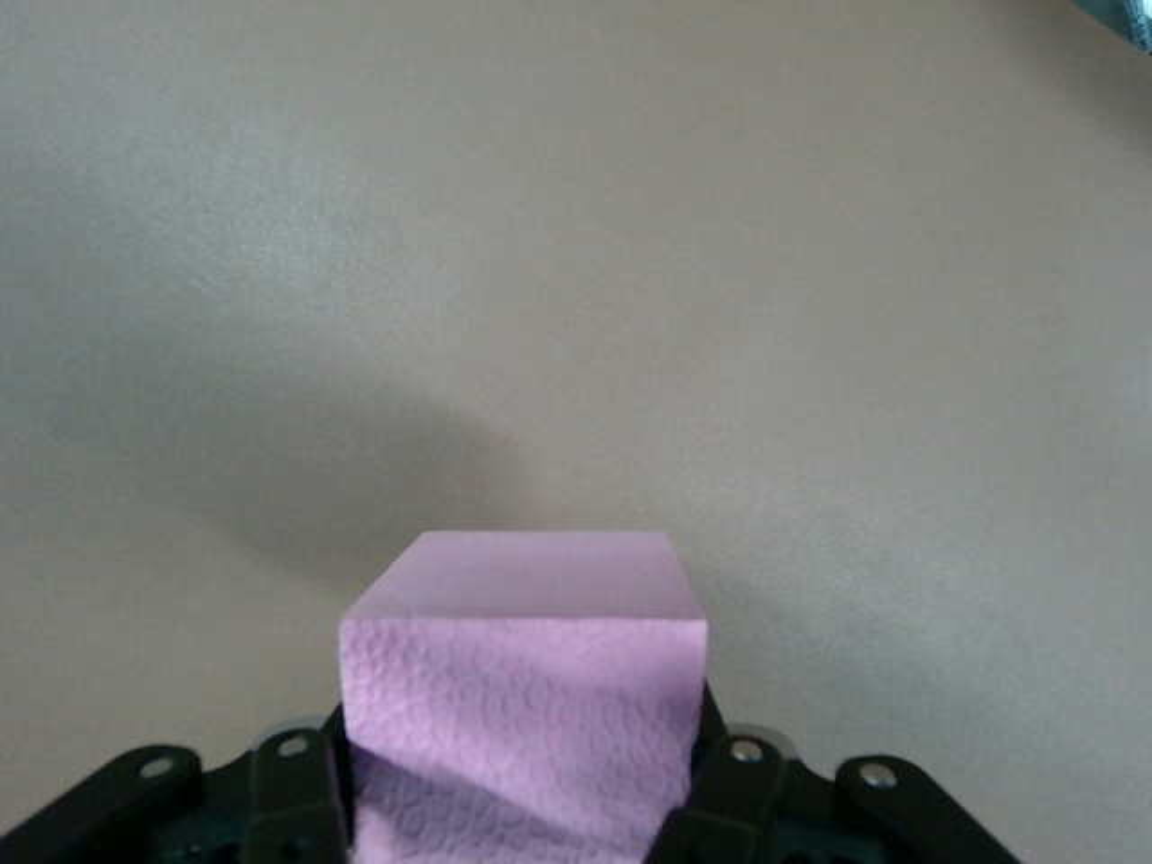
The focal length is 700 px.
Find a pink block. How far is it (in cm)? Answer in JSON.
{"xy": [522, 670], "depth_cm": 11.5}
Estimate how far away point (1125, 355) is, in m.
0.27
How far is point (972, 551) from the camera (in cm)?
27.4
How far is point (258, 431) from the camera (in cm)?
25.6
